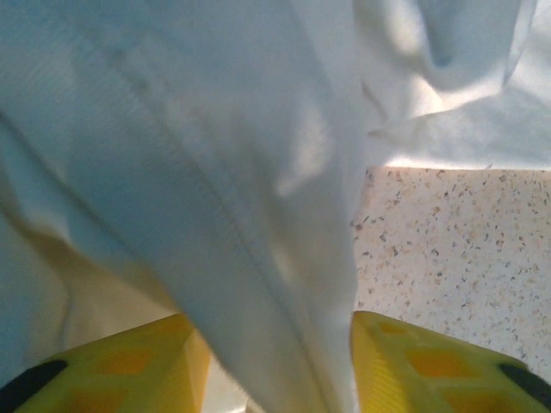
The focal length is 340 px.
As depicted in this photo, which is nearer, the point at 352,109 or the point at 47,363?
the point at 47,363

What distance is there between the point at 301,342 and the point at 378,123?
8.8cm

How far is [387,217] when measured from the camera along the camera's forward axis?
0.143 m

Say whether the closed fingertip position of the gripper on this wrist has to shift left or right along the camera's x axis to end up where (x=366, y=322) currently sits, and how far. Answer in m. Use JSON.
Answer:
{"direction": "right", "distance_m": 0.021}

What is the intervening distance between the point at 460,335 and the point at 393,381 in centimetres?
11.7

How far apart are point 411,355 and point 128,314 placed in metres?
0.085

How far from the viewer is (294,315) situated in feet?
0.357

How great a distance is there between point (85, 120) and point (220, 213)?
43 millimetres

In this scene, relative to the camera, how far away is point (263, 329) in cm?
10.4

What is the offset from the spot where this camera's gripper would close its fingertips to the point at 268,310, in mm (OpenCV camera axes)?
(-4, -2, 12)

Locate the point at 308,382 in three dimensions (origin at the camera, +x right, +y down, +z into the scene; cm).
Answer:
(1.1, 5.8, 11.0)

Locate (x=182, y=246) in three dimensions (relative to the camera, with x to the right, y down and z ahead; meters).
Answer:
(-0.026, 0.011, 0.095)

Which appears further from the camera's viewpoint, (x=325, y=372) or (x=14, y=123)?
(x=325, y=372)

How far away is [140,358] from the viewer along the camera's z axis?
2.70 inches

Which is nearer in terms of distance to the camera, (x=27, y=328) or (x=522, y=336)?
(x=27, y=328)

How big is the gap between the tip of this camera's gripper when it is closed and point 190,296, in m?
0.027

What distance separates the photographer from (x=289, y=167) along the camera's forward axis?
10.3cm

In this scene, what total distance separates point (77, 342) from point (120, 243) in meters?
0.040

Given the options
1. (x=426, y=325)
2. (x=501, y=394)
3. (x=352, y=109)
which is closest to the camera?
(x=501, y=394)

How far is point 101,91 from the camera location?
0.085 meters

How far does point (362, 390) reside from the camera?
8.8 centimetres

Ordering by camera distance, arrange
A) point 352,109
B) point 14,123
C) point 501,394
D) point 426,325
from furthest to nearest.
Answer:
point 426,325, point 352,109, point 14,123, point 501,394

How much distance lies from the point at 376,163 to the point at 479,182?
0.186 feet

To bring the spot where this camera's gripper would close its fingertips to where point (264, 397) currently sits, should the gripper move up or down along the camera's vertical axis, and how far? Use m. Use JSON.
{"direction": "down", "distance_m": 0.026}

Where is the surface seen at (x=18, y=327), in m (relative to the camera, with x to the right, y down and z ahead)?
(-0.074, 0.035, 0.095)

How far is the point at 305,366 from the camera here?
10.9cm

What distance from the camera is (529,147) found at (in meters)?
0.164
